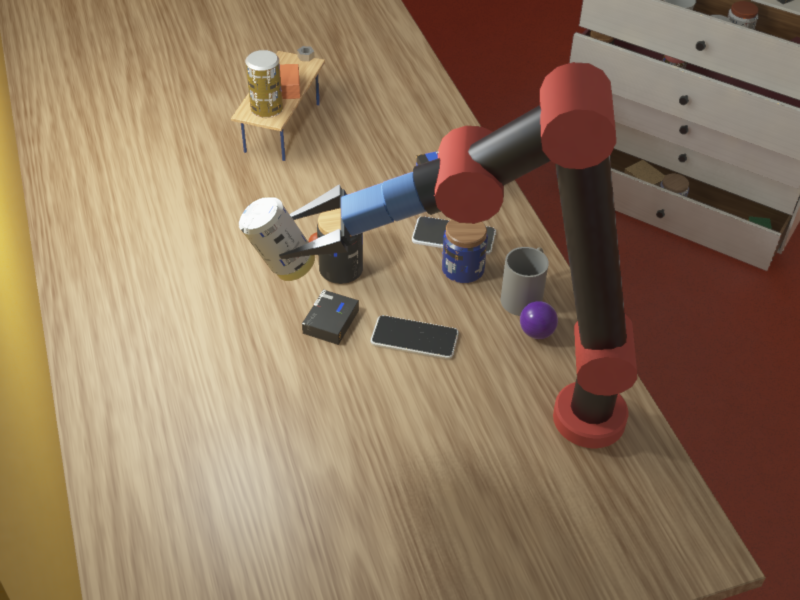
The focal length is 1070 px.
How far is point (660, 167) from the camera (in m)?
3.563
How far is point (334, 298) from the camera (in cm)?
191.2
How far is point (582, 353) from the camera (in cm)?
161.1
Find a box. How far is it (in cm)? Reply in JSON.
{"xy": [330, 317], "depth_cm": 188.0}
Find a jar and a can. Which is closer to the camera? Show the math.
Jar: at (275, 238), depth ≈ 147.8 cm
Can: at (264, 84), depth ≈ 208.9 cm
Depths: 147.8 < 208.9
Closer: jar
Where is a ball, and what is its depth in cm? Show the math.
Location: (538, 320)
Edges: (520, 320), (557, 320)
Apparent span = 557 - 520 = 37 px
Actual span ≈ 6.4 cm
Distance from the camera = focal length · actual span / apparent span = 1070 · 6.4 / 37 = 185.1 cm
